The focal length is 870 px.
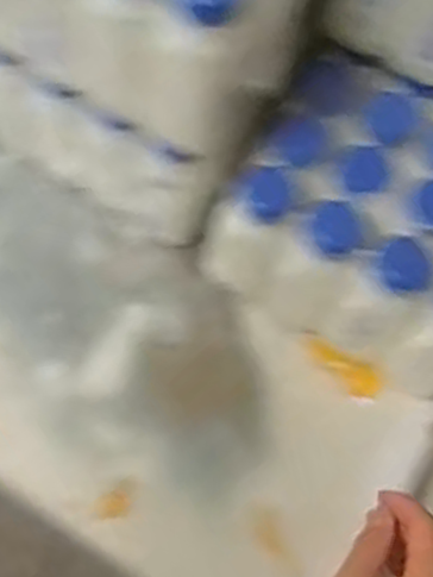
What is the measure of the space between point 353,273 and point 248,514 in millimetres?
200

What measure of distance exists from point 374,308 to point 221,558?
0.702 feet

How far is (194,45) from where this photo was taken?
0.487m

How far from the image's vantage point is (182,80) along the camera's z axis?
1.710ft

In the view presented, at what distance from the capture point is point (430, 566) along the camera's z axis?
1.735ft

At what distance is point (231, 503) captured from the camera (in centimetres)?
67.0

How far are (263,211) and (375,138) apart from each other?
9.4 cm

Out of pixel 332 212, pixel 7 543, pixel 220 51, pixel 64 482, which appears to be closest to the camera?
pixel 220 51

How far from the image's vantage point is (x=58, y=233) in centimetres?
71.7

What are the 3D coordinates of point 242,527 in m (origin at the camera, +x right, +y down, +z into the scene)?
(0.017, 0.174, 0.667)

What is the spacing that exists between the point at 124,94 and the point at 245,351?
9.46 inches

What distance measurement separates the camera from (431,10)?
0.561 meters

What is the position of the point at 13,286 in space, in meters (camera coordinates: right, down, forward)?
(-0.166, -0.002, 0.705)

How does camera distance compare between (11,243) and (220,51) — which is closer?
(220,51)

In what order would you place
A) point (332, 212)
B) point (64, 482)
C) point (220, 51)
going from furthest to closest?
point (64, 482) > point (332, 212) > point (220, 51)

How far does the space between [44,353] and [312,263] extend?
22.6cm

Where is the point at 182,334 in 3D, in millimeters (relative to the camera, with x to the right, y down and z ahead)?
(-28, 36, 706)

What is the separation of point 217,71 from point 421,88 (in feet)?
0.602

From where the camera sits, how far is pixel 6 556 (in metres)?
1.334

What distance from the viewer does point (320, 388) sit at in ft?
2.296

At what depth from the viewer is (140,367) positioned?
2.280ft

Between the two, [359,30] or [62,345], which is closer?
[359,30]

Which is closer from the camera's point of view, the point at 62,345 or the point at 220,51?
the point at 220,51
